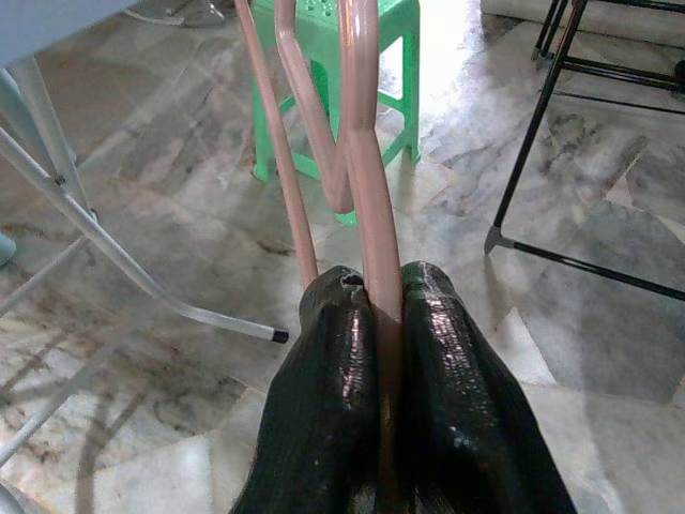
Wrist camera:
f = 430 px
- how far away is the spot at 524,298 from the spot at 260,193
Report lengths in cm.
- 64.9 cm.
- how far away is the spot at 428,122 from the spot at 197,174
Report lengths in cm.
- 64.5 cm.
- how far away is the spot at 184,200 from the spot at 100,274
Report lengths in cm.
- 25.3 cm.
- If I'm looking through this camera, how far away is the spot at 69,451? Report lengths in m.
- 0.727 m.
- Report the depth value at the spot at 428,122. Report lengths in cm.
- 122.1 cm.
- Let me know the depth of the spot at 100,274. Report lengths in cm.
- 92.2 cm.
